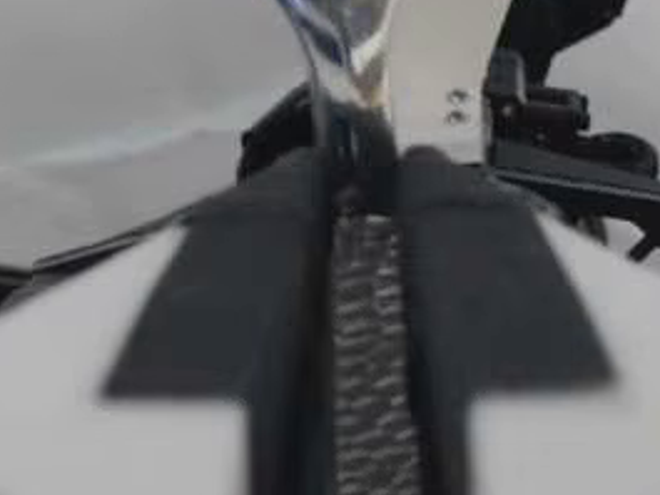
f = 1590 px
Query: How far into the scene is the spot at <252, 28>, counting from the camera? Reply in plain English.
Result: The range from the camera to the spot at <252, 28> is 0.941 m.
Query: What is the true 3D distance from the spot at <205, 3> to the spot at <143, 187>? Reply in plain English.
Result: The estimated distance from the spot at <143, 187> to the spot at <205, 3> is 0.117 m.
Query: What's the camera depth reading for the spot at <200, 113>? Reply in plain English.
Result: Measured from the camera, the spot at <200, 113> is 0.961 m away.
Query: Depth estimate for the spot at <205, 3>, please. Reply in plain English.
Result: As far as I can tell, the spot at <205, 3> is 0.923 m from the camera.
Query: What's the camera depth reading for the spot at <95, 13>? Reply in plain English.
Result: Looking through the camera, the spot at <95, 13> is about 0.907 m away.
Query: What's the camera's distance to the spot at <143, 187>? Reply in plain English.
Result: The camera is separated from the spot at <143, 187> by 0.952 m.
